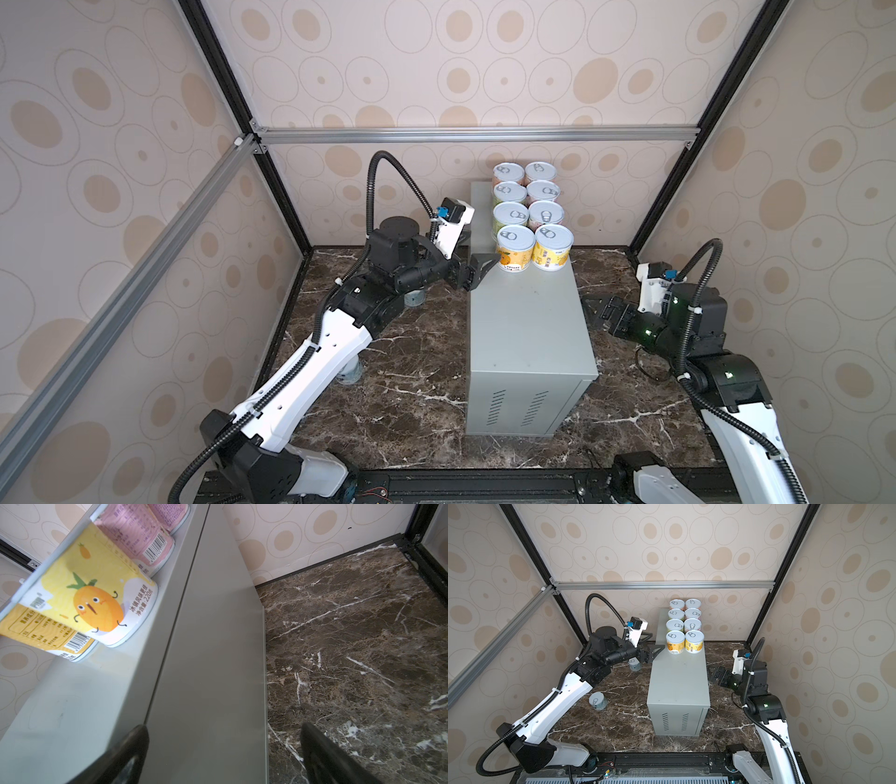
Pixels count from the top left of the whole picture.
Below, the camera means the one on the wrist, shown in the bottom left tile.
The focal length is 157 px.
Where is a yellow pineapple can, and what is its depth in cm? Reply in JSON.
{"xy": [89, 589], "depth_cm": 10.6}
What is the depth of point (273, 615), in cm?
50.2
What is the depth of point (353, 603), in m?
0.40
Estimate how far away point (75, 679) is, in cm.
15.1
